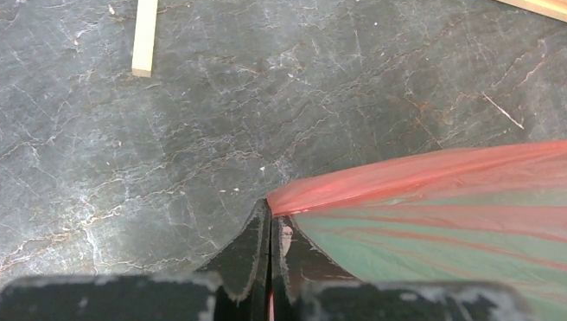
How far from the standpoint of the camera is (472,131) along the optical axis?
0.375 m

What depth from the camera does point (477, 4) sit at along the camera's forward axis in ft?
1.237

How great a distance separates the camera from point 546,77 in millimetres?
415

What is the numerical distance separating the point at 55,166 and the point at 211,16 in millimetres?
152

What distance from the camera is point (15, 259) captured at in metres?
0.234

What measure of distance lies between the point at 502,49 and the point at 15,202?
452mm

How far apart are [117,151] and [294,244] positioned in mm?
200

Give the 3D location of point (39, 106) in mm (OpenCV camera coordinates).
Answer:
(-159, -35, 239)

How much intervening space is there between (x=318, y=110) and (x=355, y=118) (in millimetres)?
36

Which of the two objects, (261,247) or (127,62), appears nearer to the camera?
(261,247)

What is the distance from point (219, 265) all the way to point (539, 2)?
45.1cm

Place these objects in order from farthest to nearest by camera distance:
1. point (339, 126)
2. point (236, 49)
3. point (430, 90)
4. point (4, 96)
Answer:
point (430, 90)
point (339, 126)
point (236, 49)
point (4, 96)

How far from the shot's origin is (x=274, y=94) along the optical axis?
0.298m

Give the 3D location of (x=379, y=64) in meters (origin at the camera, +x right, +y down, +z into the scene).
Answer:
(0.085, -0.086, 0.334)

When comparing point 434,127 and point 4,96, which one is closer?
point 4,96

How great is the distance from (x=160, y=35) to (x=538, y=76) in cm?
39.5

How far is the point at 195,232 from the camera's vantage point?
0.905 feet

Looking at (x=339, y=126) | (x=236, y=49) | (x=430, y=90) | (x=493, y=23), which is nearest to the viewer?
(x=236, y=49)

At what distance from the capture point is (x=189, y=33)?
0.274 m

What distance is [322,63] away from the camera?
314 millimetres

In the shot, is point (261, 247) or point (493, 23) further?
point (493, 23)

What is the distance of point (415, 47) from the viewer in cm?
34.9

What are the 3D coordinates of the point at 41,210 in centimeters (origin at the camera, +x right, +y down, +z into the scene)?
(-15.8, 3.3, 23.9)
